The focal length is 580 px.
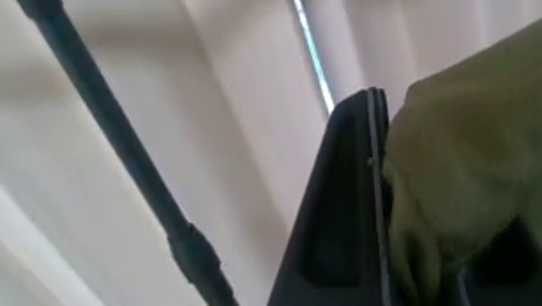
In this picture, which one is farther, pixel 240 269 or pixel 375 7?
pixel 240 269

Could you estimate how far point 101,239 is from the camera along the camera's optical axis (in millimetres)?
759

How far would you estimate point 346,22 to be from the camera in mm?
579

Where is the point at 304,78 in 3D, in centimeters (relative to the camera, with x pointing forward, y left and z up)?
(62.4, -3.9, 8.2)

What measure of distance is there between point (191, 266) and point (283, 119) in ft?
0.765

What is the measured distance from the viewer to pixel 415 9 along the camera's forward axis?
1.921 ft

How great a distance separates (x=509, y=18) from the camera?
1.950ft

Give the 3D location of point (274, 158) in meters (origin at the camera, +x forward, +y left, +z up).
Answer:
(0.709, -0.008, -0.005)

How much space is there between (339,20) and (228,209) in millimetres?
287

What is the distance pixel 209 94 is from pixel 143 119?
0.072 meters

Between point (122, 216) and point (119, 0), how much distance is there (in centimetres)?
30.0

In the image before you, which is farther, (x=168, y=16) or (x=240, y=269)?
(x=240, y=269)

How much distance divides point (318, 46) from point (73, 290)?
1.610ft

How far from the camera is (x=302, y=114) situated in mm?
661

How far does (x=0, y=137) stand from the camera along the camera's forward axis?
632 mm

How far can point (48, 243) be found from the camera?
74.6cm

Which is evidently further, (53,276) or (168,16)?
(53,276)

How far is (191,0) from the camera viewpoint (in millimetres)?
561

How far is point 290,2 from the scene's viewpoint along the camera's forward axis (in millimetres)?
556

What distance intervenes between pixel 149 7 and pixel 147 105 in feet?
0.347

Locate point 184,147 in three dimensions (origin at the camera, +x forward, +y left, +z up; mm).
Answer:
(659, 93, 7)
